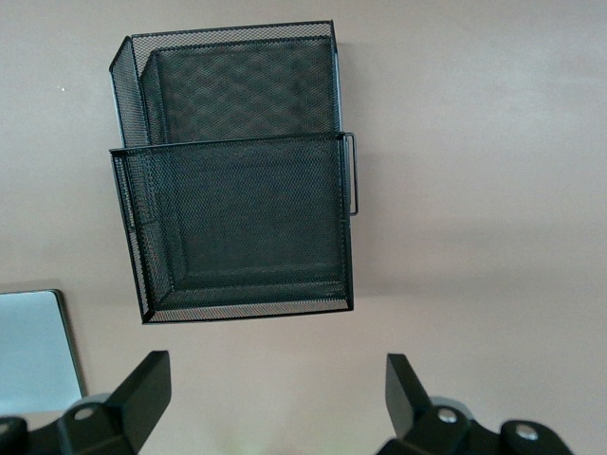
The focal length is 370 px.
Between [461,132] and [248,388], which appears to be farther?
[248,388]

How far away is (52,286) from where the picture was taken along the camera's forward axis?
575 mm

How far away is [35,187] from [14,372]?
31.7cm

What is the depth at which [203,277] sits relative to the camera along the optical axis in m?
0.561

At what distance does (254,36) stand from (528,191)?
0.448m

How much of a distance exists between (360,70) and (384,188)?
0.548 feet

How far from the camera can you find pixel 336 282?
1.638 ft

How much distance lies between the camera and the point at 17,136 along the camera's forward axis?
1.721 feet

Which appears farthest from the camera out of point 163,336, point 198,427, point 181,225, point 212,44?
point 198,427

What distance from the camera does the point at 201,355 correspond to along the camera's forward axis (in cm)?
60.0

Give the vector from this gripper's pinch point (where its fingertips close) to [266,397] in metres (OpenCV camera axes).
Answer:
(-0.057, 0.226, 0.454)

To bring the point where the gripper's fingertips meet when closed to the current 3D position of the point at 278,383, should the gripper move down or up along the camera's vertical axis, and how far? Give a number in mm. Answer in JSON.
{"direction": "down", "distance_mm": 199}

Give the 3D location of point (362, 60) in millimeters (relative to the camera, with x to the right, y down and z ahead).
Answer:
(78, -232, 501)

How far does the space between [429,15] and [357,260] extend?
354 mm

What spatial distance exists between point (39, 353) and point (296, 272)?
17.56 inches

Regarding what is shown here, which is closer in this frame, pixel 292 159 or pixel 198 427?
pixel 292 159

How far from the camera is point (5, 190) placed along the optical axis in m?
0.542

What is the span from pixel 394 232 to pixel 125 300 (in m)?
0.434

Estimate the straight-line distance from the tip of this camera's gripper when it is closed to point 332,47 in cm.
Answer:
36.2

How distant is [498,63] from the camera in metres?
0.500

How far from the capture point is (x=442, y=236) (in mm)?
554

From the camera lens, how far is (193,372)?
0.607m

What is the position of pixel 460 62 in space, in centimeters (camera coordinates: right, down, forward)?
(21.2, -23.0, 50.1)

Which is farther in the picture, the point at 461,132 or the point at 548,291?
the point at 548,291

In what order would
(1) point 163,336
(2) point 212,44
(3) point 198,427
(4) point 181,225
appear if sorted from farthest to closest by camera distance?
(3) point 198,427 → (1) point 163,336 → (4) point 181,225 → (2) point 212,44

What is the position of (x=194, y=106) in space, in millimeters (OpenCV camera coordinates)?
(-156, -173, 515)

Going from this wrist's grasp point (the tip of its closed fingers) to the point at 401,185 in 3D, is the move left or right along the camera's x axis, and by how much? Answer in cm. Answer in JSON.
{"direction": "right", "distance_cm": 15.1}
